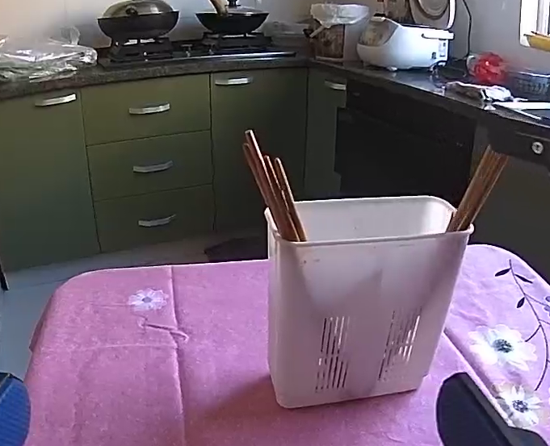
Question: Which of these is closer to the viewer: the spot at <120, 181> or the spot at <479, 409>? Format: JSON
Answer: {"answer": "spot at <479, 409>"}

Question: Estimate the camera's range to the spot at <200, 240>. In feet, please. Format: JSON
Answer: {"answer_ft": 6.8}

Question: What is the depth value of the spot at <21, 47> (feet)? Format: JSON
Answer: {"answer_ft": 5.0}

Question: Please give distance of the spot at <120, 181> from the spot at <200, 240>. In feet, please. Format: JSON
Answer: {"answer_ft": 1.5}

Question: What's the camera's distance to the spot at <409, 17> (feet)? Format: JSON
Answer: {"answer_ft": 6.2}

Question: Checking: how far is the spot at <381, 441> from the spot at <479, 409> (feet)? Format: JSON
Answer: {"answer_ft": 1.0}

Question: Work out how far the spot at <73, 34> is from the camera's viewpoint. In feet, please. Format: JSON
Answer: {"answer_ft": 6.0}

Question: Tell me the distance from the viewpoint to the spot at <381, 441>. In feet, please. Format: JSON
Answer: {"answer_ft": 1.2}

